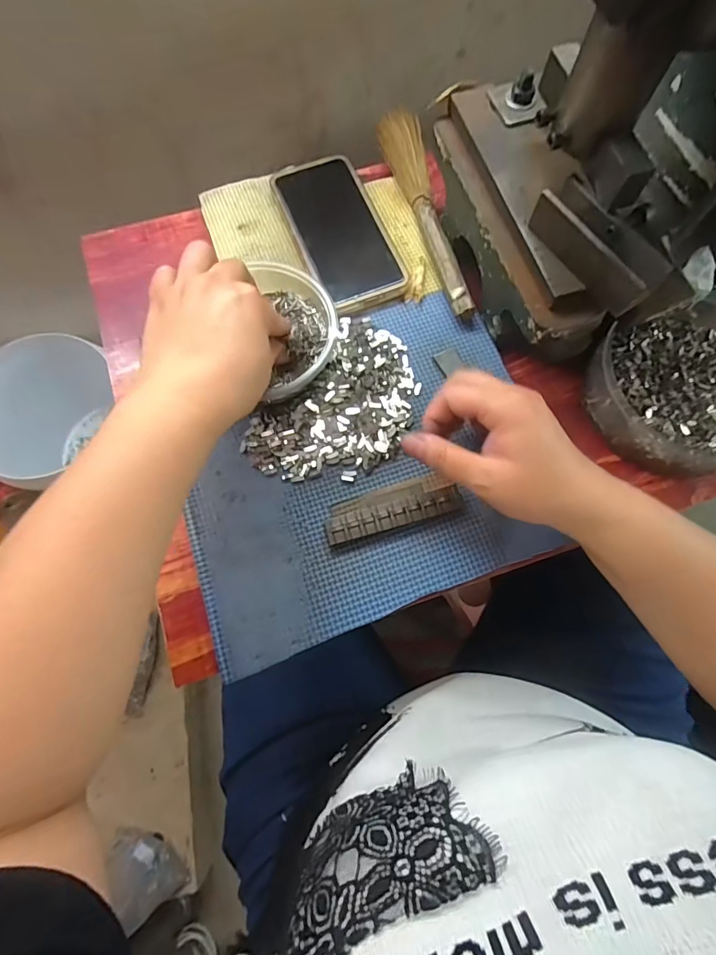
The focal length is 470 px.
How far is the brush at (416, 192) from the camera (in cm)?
41.0
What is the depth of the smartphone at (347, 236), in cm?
40.3
